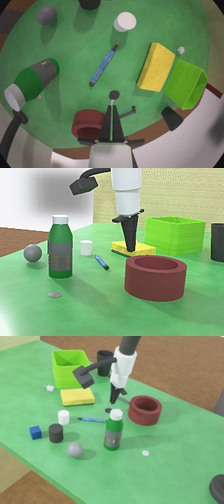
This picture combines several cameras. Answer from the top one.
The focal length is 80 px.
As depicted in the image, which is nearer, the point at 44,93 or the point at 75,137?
the point at 44,93

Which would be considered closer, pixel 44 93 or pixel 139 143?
pixel 139 143

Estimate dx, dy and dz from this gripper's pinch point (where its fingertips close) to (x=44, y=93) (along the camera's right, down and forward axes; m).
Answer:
(-0.173, -0.021, 0.003)

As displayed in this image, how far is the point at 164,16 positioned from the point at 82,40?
20.1cm

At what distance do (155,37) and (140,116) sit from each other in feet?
0.804

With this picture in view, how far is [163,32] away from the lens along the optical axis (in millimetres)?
139

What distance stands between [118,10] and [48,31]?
0.142 metres

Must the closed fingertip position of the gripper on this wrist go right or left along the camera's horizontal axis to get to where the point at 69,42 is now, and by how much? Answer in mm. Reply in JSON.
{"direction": "left", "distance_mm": 79}

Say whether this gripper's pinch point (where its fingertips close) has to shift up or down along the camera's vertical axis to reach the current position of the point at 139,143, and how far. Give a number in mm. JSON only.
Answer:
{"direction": "down", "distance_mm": 30}

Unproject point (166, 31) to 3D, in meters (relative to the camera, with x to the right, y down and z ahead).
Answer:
(0.134, -0.130, 0.138)

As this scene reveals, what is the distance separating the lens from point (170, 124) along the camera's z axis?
0.212 metres

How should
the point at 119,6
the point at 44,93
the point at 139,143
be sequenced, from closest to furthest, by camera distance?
1. the point at 139,143
2. the point at 119,6
3. the point at 44,93

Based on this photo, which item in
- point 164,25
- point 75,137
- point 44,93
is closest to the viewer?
point 164,25

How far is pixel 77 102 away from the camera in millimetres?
188

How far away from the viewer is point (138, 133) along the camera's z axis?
2165 mm

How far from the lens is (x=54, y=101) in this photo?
174 mm

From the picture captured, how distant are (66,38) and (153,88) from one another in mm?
213

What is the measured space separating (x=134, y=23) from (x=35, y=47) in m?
0.200

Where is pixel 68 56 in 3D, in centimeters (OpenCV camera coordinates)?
(-8.4, -5.4, 13.5)

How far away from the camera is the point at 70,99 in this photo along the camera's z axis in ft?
0.591

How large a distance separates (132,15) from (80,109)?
235mm

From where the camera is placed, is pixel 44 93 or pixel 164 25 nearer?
pixel 164 25

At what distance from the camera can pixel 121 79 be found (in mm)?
179

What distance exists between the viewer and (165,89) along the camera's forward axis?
0.219 metres

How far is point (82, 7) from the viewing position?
3.50 inches

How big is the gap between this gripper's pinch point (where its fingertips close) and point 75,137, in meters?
0.264

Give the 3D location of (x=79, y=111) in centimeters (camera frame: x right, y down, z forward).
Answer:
(-8.8, 7.3, 20.0)
